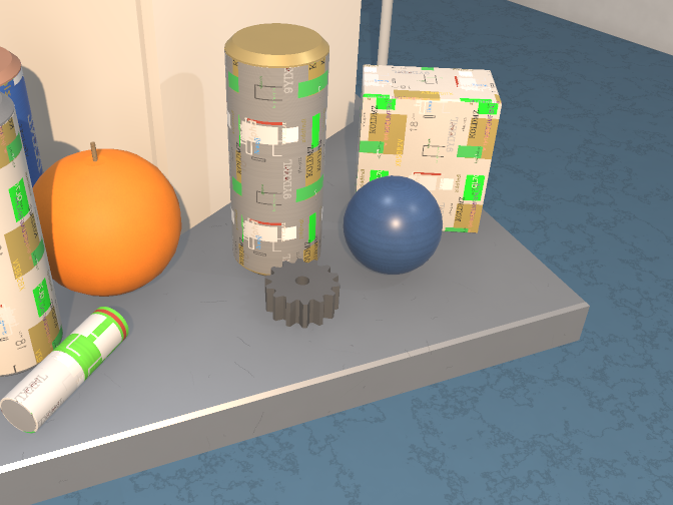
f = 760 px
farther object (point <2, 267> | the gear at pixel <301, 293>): The gear at pixel <301, 293>.
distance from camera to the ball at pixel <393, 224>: 0.409 meters.
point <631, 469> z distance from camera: 1.232 meters.
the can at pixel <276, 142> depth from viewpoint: 0.384 meters.
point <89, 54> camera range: 0.422 meters.
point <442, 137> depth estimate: 0.447 meters.
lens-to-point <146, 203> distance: 0.382 meters.
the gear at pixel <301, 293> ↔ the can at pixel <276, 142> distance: 0.080 meters.
